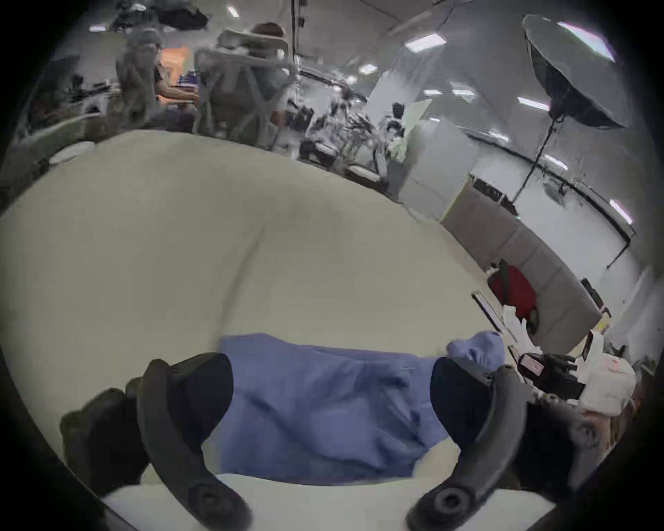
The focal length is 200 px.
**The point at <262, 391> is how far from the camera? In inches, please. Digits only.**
5.4

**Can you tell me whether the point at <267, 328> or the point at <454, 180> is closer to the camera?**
point at <267, 328>

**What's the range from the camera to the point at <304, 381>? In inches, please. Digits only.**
6.2

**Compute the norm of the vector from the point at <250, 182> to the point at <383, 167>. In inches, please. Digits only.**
110.1

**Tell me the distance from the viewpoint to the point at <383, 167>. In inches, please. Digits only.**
107.1

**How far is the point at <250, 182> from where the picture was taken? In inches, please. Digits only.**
17.5

